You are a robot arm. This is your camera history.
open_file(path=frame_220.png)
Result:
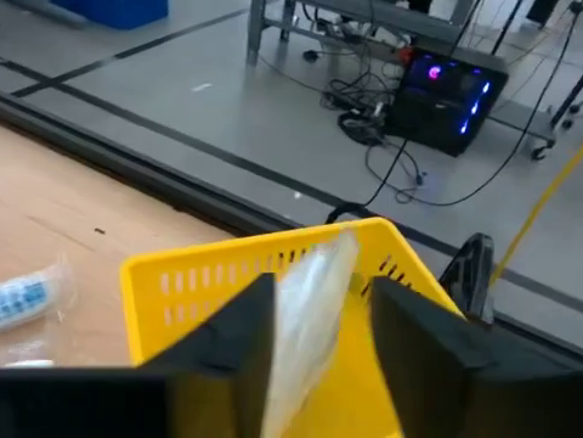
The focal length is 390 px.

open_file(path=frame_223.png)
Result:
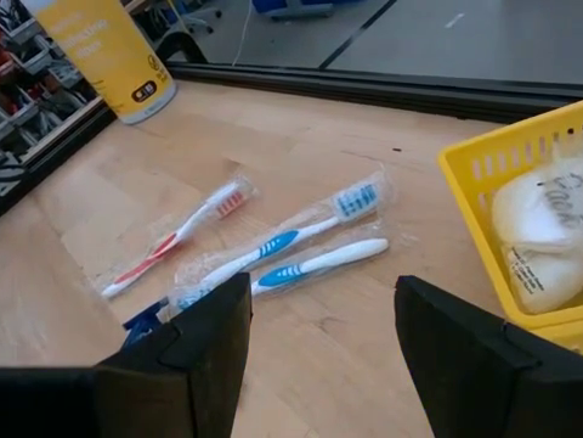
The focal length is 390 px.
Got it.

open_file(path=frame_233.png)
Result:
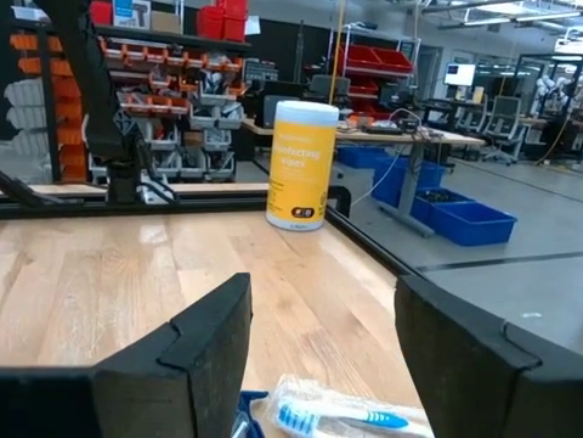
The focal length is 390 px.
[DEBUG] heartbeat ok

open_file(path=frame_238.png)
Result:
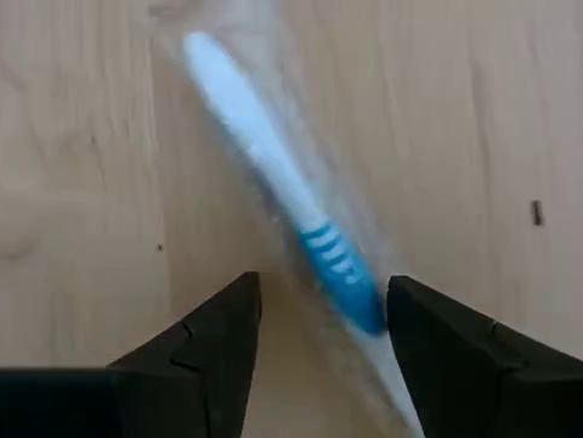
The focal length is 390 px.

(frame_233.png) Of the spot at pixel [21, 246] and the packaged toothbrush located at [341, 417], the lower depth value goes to the packaged toothbrush located at [341, 417].
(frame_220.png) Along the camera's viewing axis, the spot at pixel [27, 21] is 8.3 ft out.
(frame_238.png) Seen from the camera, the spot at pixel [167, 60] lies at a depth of 0.3 ft.
